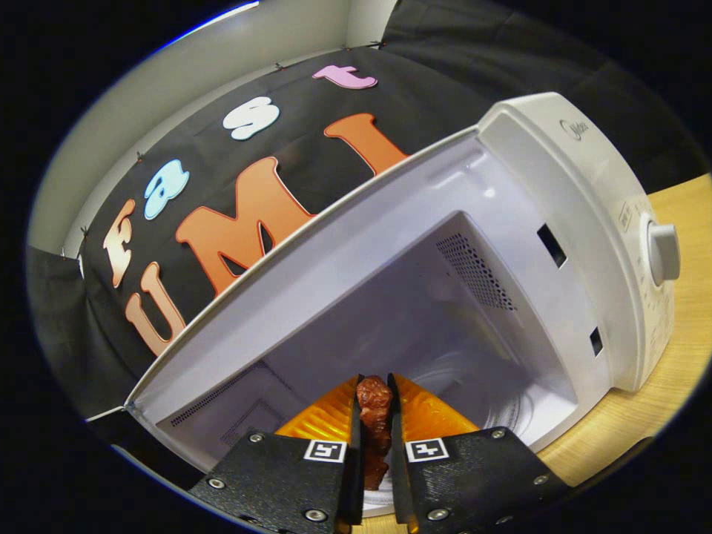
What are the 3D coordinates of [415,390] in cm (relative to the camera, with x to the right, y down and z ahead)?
(3.1, 7.6, 10.8)

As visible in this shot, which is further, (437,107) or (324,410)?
(437,107)

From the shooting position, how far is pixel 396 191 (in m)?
0.08

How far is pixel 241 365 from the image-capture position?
0.08 meters

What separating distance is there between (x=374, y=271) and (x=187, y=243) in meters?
0.66

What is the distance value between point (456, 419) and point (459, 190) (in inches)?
4.31

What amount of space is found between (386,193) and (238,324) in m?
0.08

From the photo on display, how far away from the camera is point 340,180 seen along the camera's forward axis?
54.6cm

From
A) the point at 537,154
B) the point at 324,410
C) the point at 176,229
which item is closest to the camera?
the point at 537,154

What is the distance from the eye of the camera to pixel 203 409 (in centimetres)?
16.2

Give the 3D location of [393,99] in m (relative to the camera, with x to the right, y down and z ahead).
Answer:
(0.106, -0.616, 0.568)

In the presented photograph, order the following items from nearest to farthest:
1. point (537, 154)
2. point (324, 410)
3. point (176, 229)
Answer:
1. point (537, 154)
2. point (324, 410)
3. point (176, 229)

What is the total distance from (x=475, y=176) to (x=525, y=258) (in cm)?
4.3

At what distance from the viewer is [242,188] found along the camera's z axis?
0.55m

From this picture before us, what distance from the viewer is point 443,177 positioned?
7.8cm

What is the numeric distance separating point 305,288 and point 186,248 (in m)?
0.64

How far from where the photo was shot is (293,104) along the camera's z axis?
57.4 centimetres

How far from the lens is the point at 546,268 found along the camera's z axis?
0.246ft

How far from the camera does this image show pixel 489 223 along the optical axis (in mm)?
78

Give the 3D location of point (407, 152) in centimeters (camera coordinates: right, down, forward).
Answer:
(13.2, -35.0, 55.1)

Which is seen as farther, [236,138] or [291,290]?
[236,138]

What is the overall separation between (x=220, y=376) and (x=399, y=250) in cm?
9.5

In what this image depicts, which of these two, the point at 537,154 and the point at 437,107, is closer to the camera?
the point at 537,154
